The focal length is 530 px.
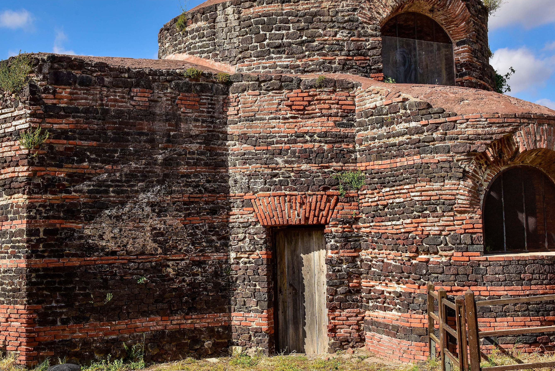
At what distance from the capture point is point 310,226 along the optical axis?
9.55 m

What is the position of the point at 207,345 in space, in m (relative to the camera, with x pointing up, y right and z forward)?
(-2.78, -1.22, 9.29)

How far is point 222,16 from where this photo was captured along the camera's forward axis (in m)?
10.6

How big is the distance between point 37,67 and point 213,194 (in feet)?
11.9

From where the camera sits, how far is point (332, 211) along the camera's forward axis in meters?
9.33

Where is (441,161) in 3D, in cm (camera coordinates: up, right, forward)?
(38, 256, 839)

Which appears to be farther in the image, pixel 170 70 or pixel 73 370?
pixel 170 70

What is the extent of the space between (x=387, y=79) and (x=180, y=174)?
4.54 m

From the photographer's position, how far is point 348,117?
31.3ft

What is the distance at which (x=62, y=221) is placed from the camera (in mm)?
8518

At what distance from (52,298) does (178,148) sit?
10.5 ft

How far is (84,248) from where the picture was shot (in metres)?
8.62

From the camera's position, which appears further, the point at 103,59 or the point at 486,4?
the point at 486,4

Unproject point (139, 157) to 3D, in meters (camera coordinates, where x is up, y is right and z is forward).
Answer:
(0.48, -2.39, 9.04)

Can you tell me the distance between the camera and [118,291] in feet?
28.8

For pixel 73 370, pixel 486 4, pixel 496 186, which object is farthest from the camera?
pixel 486 4

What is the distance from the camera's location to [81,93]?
8755mm

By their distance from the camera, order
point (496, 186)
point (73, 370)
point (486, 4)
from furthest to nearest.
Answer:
1. point (486, 4)
2. point (496, 186)
3. point (73, 370)

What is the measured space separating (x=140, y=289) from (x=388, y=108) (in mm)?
5190

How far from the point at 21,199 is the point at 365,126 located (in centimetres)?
590

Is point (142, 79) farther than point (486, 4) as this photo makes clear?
No

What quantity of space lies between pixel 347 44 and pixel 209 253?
15.6 ft

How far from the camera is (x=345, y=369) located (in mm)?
8350
